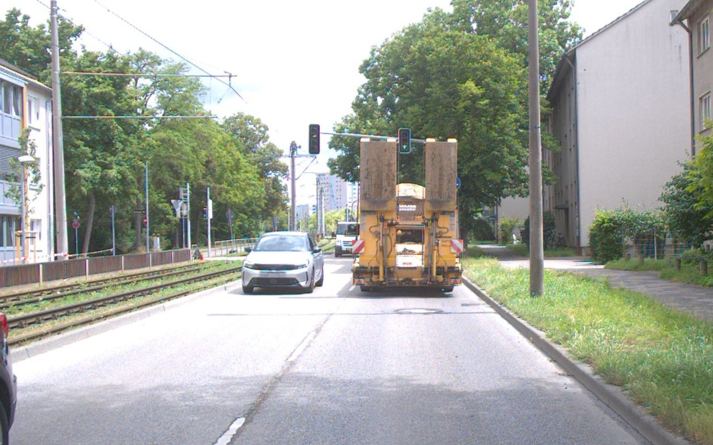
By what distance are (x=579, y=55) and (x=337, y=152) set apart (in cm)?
1523

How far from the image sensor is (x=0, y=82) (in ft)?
121

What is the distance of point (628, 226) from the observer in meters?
35.3

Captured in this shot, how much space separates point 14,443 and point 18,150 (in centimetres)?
3511

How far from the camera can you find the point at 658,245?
3485 cm

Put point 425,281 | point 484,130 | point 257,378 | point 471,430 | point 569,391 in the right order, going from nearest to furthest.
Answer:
point 471,430, point 569,391, point 257,378, point 425,281, point 484,130

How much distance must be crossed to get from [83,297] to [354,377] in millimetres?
14973

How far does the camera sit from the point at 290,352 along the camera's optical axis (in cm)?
1114

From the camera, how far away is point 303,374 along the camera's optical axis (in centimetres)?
935

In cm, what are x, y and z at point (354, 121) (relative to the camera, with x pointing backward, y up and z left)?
(-4920, 542, 12)

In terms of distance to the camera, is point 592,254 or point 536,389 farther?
point 592,254

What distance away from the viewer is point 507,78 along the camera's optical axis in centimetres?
3947

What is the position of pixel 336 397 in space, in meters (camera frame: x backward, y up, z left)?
(-8.07, -1.53, 0.18)

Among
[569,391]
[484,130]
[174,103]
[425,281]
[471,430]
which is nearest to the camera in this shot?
[471,430]

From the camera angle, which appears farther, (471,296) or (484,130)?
(484,130)

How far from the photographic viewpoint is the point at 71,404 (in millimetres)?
7905

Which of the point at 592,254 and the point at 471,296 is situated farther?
the point at 592,254

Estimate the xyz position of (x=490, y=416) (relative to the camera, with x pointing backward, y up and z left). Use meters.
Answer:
(-7.19, -1.53, -1.11)

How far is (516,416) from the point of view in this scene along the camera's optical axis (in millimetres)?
7167

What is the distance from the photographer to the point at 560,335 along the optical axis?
1092 cm

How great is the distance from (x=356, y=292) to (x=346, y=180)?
2899 cm

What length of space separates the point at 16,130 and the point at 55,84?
5.49 m

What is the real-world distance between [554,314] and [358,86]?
4203 centimetres
